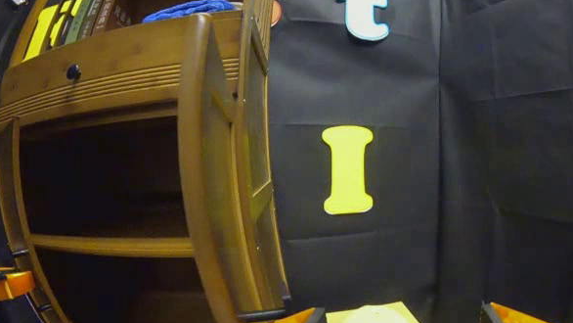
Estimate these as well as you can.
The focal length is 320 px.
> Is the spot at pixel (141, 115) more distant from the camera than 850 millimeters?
No
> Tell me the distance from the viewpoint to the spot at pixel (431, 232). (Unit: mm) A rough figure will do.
Estimated at 1123 millimeters.
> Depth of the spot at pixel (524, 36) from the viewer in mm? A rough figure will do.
Close to 670 millimeters.
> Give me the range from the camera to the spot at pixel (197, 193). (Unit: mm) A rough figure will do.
I'd say 144 millimeters.
